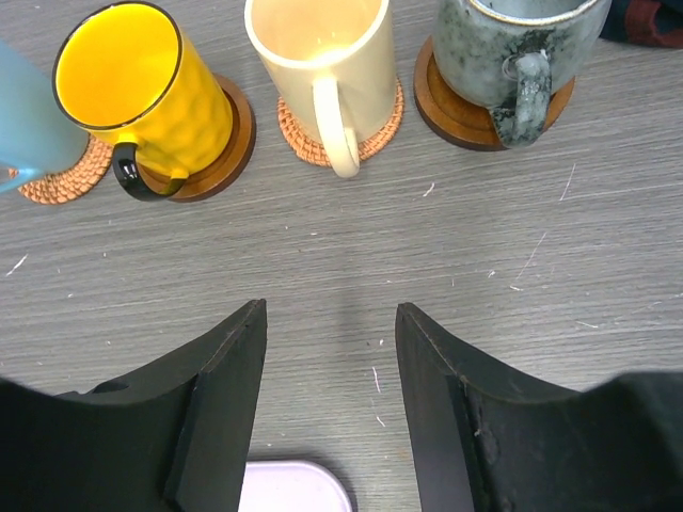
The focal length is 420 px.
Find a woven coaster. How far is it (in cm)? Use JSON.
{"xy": [62, 187], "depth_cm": 34.7}
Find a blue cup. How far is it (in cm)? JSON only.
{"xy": [41, 143], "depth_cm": 30.7}
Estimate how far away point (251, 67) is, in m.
0.345
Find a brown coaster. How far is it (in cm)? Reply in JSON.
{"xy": [459, 122], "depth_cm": 29.2}
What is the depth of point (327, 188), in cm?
31.2
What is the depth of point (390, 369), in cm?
27.9
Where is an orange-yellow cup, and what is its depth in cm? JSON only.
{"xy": [133, 82], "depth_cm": 30.0}
